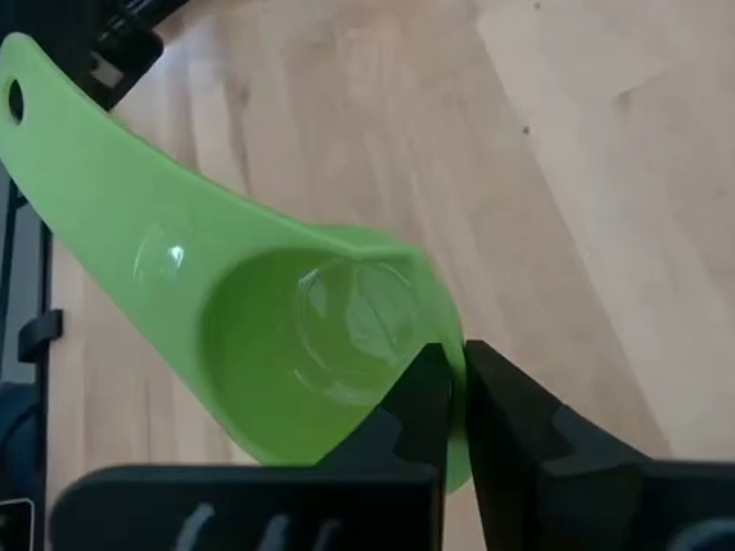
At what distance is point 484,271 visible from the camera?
262 mm

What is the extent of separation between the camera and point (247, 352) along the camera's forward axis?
123 millimetres

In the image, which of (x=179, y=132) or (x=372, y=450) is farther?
(x=179, y=132)

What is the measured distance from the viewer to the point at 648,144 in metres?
0.237

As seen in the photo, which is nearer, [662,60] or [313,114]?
[662,60]

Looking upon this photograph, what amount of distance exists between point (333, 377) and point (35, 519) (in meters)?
0.372

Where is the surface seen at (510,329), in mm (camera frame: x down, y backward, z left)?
(28, -247, -73)

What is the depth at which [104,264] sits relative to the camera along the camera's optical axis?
13.4cm

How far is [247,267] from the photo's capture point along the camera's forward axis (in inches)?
4.43

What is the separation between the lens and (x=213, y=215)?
112mm

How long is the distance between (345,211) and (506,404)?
25.5 centimetres

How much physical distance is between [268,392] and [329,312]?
2.6 cm

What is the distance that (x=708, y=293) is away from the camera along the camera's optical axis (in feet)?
0.682

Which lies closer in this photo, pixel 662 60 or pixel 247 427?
pixel 247 427

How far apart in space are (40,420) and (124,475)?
0.464m

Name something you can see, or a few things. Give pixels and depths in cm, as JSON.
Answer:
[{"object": "green measuring cup", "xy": [274, 331], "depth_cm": 12.2}]

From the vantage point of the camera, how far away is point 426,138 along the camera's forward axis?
30.2 centimetres

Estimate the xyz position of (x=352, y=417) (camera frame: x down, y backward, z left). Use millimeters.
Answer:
(35, -121, 3)
